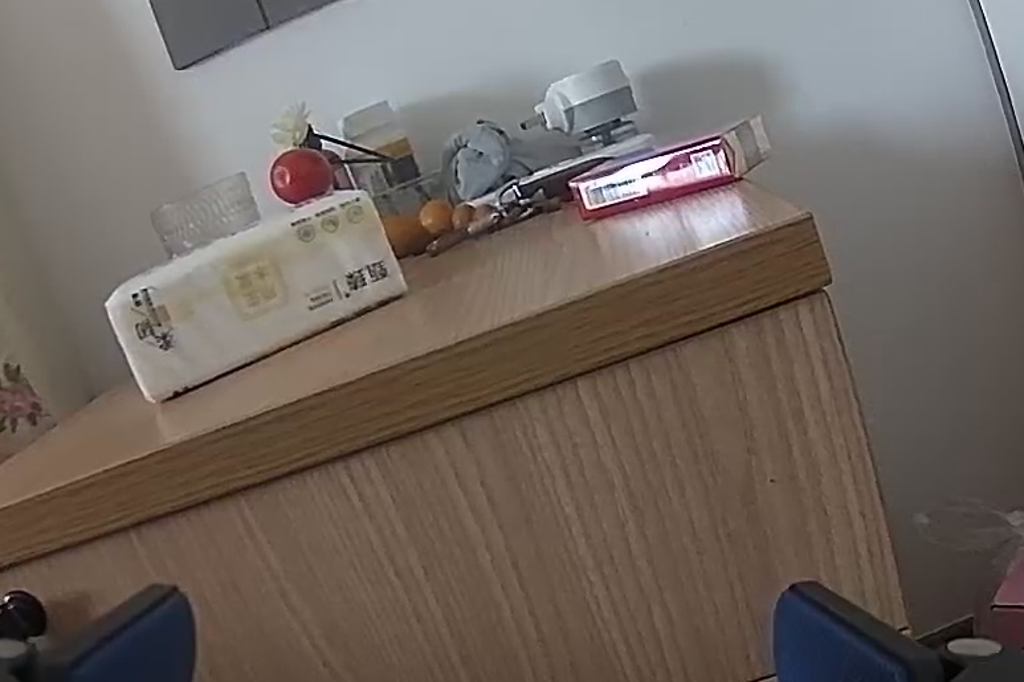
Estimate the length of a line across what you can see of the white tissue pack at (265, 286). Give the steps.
True size ~ 13.1 cm
Opposite edges: (125, 349), (384, 234)
Apparent size = sqrt((384 - 125)**2 + (349 - 234)**2) = 283 px
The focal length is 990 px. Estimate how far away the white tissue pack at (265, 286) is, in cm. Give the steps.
Depth = focal length * true size / apparent size = 990 * 13.1 / 283 = 45.8 cm
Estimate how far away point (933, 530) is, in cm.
82.3
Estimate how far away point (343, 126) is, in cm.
71.1
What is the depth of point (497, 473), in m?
0.344
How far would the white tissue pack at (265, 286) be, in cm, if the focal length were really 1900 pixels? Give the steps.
Depth = focal length * true size / apparent size = 1900 * 13.1 / 283 = 88.0 cm
